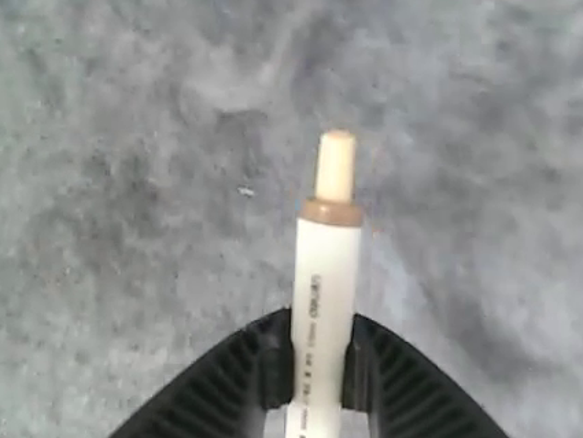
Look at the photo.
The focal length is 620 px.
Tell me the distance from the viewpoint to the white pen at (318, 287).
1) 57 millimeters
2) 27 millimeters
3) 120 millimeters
3)
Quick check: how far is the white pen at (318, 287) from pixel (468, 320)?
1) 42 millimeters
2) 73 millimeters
2)
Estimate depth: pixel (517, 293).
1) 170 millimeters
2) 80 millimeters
1)
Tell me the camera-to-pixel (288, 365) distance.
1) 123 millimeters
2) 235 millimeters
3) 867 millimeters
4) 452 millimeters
1)
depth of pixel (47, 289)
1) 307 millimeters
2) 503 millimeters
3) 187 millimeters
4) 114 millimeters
3)
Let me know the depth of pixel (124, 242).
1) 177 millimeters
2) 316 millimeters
1)
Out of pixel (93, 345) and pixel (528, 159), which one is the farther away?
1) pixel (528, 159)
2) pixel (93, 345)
2)
